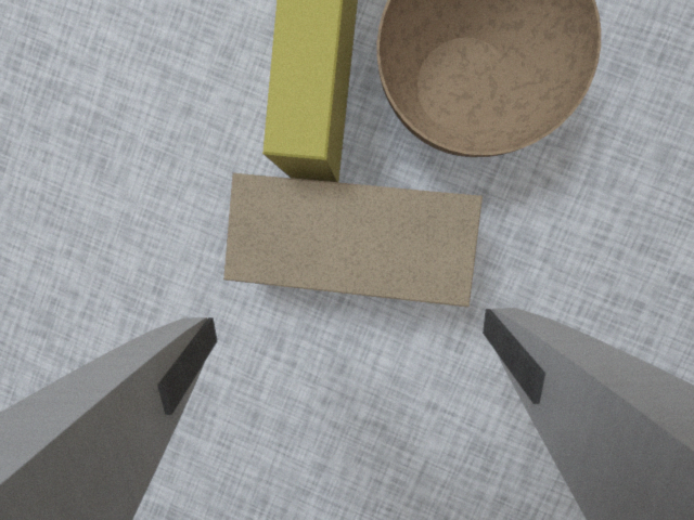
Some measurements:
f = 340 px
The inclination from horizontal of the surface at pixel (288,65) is 0°.
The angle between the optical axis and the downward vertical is 4°.
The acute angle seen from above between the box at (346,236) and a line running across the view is 6°.
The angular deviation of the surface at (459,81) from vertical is 90°.
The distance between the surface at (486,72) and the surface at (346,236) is 11 centimeters.
